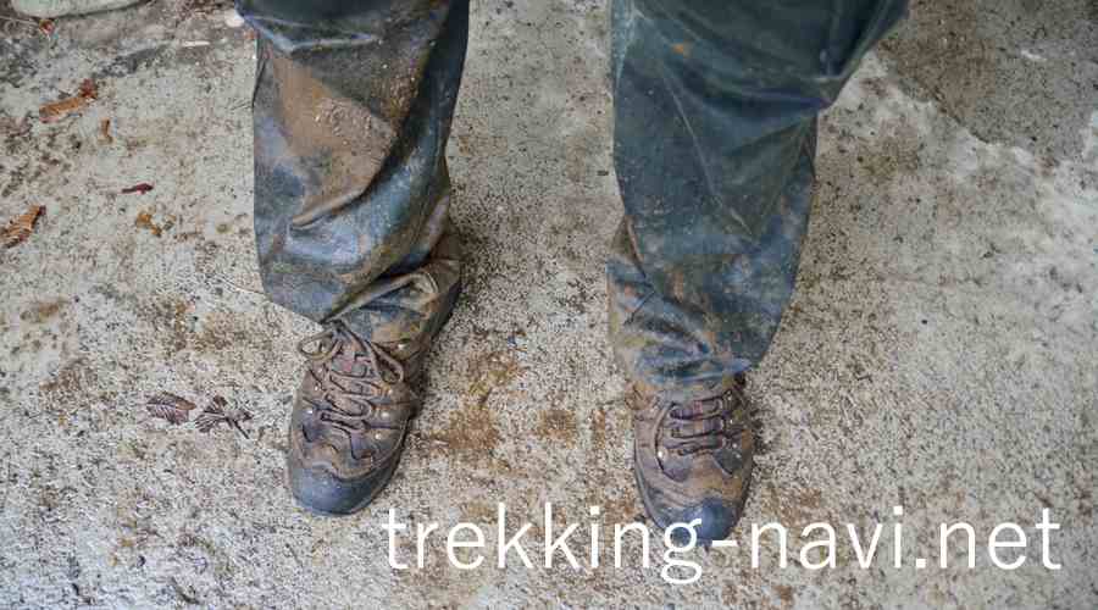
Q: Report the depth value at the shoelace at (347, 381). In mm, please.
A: approximately 1354 mm
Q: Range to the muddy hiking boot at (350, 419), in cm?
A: approximately 134.9 cm
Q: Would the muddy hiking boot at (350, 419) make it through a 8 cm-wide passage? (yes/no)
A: no
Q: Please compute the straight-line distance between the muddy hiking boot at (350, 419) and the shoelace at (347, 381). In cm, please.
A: approximately 3.6 cm
